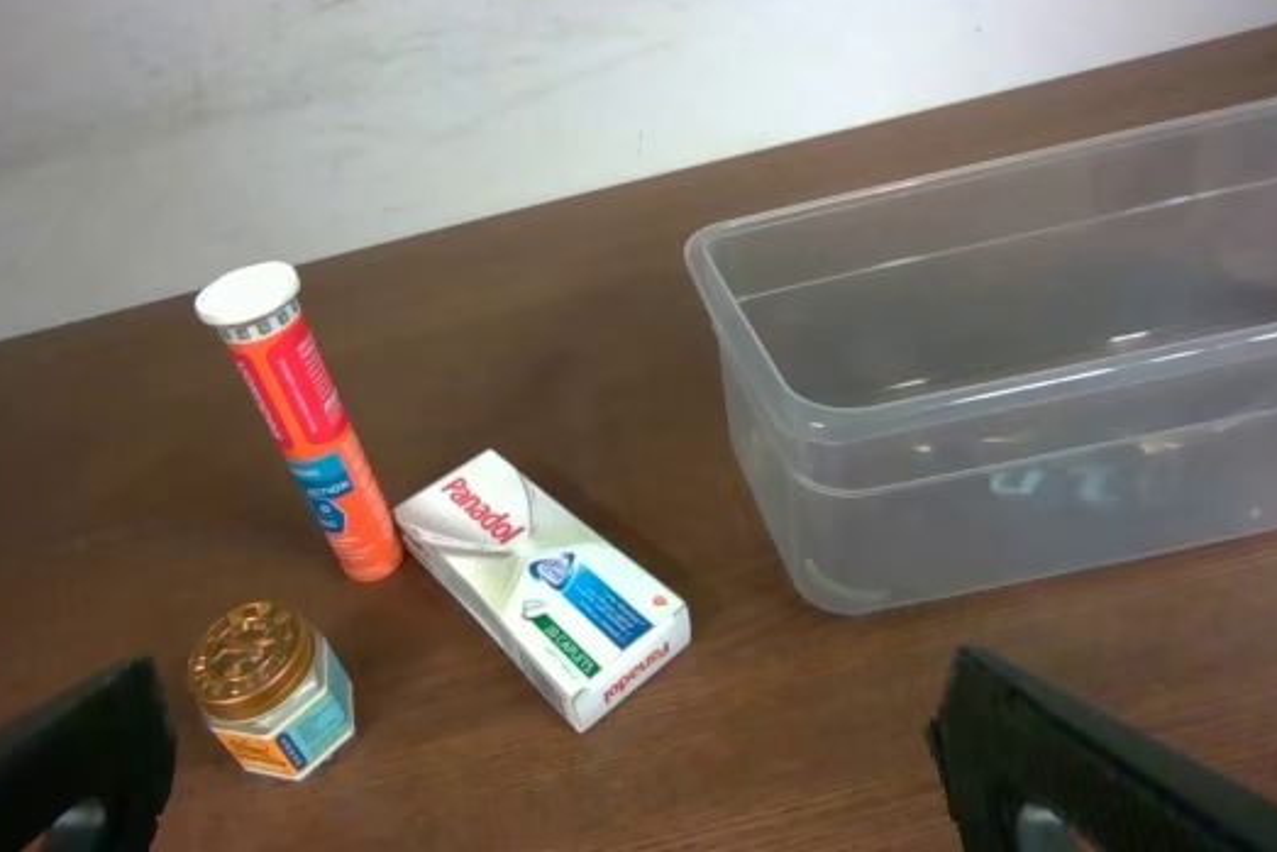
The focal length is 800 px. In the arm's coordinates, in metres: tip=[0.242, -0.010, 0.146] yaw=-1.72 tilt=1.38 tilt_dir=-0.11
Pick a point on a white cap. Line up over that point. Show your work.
White cap: pixel (247, 294)
Going straight down, the gripper lands: below the picture
Error right in the picture: about -0.109 m
Error up in the picture: about 0.173 m
Picture right, in the arm's axes = (cos(yaw), sin(yaw)) = (cos(-1.72), sin(-1.72)) = (-0.149, -0.989)
Picture up, in the arm's axes = (-sin(yaw), cos(yaw)) = (0.989, -0.149)
Move = error right * picture right + error up * picture up = -0.109 * (-0.149, -0.989) + 0.173 * (0.989, -0.149) = (0.187, 0.082) m
Goal = tip + move = (0.242, -0.010) + (0.187, 0.082) = (0.429, 0.072) m
Length of the move = sqrt(0.187^2 + 0.082^2) = 0.204 m
Lined up already (within 0.02 m)? 0.204 >= 0.02, so no
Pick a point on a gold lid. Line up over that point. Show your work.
Gold lid: pixel (269, 689)
Going straight down, the gripper lands: below the picture
Error right in the picture: about -0.111 m
Error up in the picture: about 0.086 m
Picture right, in the arm's axes = (cos(yaw), sin(yaw)) = (cos(-1.72), sin(-1.72)) = (-0.149, -0.989)
Picture up, in the arm's axes = (-sin(yaw), cos(yaw)) = (0.989, -0.149)
Move = error right * picture right + error up * picture up = -0.111 * (-0.149, -0.989) + 0.086 * (0.989, -0.149) = (0.102, 0.097) m
Goal = tip + move = (0.242, -0.010) + (0.102, 0.097) = (0.344, 0.087) m
Length of the move = sqrt(0.102^2 + 0.097^2) = 0.141 m
Lined up already (within 0.02 m)? 0.141 >= 0.02, so no
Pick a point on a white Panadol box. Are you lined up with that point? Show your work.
White Panadol box: pixel (540, 587)
Going straight down, the gripper lands: below the picture
Error right in the picture: about -0.032 m
Error up in the picture: about 0.131 m
Picture right, in the arm's axes = (cos(yaw), sin(yaw)) = (cos(-1.72), sin(-1.72)) = (-0.149, -0.989)
Picture up, in the arm's axes = (-sin(yaw), cos(yaw)) = (0.989, -0.149)
Move = error right * picture right + error up * picture up = -0.032 * (-0.149, -0.989) + 0.131 * (0.989, -0.149) = (0.134, 0.012) m
Goal = tip + move = (0.242, -0.010) + (0.134, 0.012) = (0.376, 0.002) m
Length of the move = sqrt(0.134^2 + 0.012^2) = 0.135 m
Lined up (within 0.02 m)? 0.135 >= 0.02, so no
